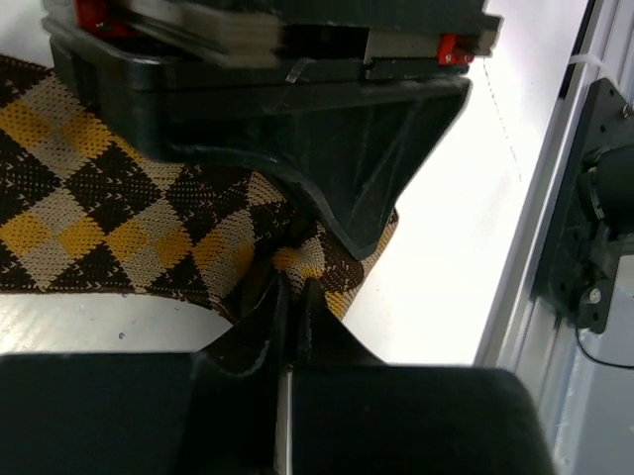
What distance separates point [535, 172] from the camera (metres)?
0.273 m.
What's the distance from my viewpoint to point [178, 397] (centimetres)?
3.2 cm.
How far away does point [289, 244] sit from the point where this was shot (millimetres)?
154 mm.
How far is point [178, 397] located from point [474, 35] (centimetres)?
10.7 cm.
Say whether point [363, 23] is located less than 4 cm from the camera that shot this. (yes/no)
No.
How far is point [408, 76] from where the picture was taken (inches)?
3.8 in.
